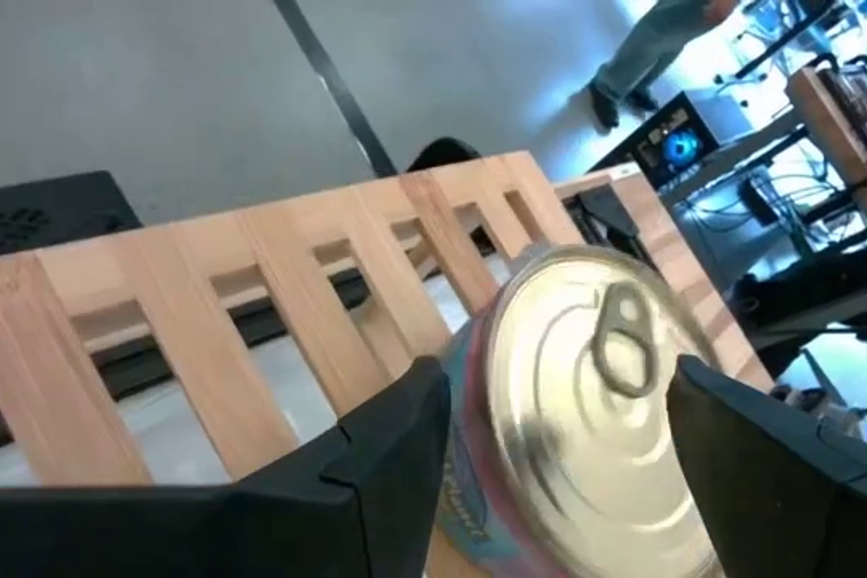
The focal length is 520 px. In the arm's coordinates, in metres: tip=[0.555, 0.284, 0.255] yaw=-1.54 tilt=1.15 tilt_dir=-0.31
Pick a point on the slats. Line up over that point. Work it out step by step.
Slats: at (206, 334)
Where the gripper would land: (556, 384)
Gap right in the image ≈ -0.064 m
Gap up in the image ≈ 0.013 m
Image right, in the arm's axes = (cos(yaw), sin(yaw)) = (cos(-1.54), sin(-1.54)) = (0.031, -1.000)
Image up, in the arm's axes = (-sin(yaw), cos(yaw)) = (1.000, 0.031)
Move = gap right · image right + gap up · image up = -0.064 · (0.031, -1.000) + 0.013 · (1.000, 0.031) = (0.011, 0.064) m
Target = tip + move = (0.555, 0.284) + (0.011, 0.064) = (0.566, 0.348) m
Length of the move = √(0.011² + 0.064²) = 0.065 m
Lined up before moving (within 0.02 m)? 0.065 ≥ 0.02, so no
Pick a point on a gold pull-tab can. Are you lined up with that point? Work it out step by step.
Gold pull-tab can: at (585, 402)
Where the gripper would land: (556, 384)
Gap right in the image ≈ 0.008 m
Gap up in the image ≈ -0.002 m
Image right, in the arm's axes = (cos(yaw), sin(yaw)) = (cos(-1.54), sin(-1.54)) = (0.031, -1.000)
Image up, in the arm's axes = (-sin(yaw), cos(yaw)) = (1.000, 0.031)
Move = gap right · image right + gap up · image up = 0.008 · (0.031, -1.000) + (-0.002) · (1.000, 0.031) = (-0.002, -0.008) m
Target = tip + move = (0.555, 0.284) + (-0.002, -0.008) = (0.553, 0.276) m
Length of the move = √((-0.002)² + (-0.008)²) = 0.008 m
Lined up (within 0.02 m)? 0.008 < 0.02, so yes
